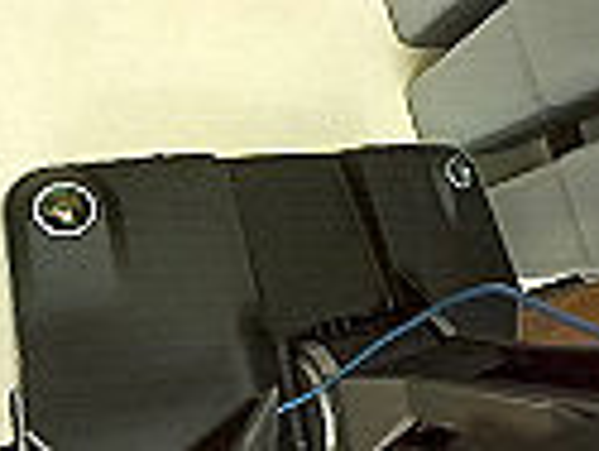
estimated depth of the surface at [558, 64] = 65.9 centimetres
camera range to the surface at [467, 88] = 82.4 centimetres
depth reading for the surface at [390, 261] = 57.5 centimetres
